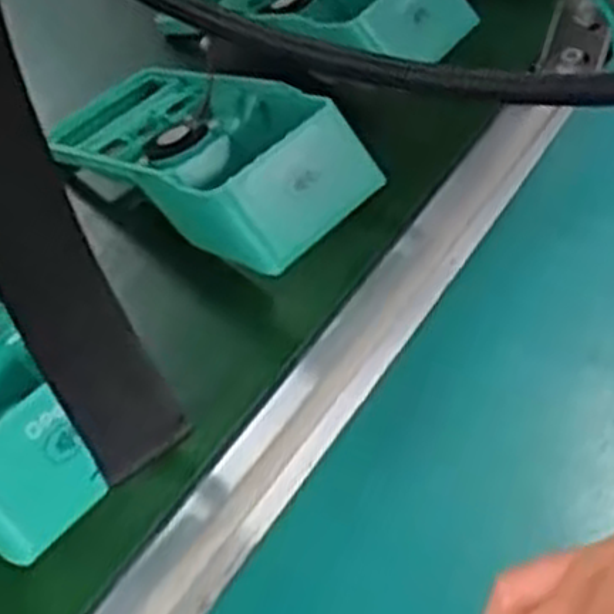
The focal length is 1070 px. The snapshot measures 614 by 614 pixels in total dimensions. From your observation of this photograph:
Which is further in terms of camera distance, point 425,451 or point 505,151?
point 505,151

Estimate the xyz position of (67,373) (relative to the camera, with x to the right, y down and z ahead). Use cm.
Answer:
(-5.8, 1.5, 28.0)

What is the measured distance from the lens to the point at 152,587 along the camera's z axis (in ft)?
1.342

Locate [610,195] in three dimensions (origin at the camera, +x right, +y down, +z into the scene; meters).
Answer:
(0.142, -0.052, 0.487)

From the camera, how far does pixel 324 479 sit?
40.2cm

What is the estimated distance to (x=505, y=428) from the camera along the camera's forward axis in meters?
0.410

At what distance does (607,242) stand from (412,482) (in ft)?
0.496

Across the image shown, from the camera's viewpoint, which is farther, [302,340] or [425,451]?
[302,340]

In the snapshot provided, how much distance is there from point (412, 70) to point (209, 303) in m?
0.338

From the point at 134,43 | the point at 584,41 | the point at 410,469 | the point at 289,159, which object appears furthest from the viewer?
the point at 134,43

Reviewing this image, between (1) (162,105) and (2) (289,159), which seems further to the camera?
(1) (162,105)

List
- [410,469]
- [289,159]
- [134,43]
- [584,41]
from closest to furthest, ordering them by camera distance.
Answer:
[410,469] < [289,159] < [584,41] < [134,43]

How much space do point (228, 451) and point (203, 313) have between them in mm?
85

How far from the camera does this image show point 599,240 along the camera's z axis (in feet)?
1.545

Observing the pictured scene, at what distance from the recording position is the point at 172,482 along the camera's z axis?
0.444 meters

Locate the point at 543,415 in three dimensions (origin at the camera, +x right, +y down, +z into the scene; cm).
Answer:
(9.2, 4.2, 41.3)

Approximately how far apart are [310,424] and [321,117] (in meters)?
0.143

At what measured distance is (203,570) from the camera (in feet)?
1.343

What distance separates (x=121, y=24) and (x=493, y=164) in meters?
0.407

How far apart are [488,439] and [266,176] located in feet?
0.506

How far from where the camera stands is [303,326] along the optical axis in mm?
486

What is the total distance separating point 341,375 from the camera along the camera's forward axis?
1.471ft

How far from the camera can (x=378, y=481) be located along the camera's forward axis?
40.0 cm
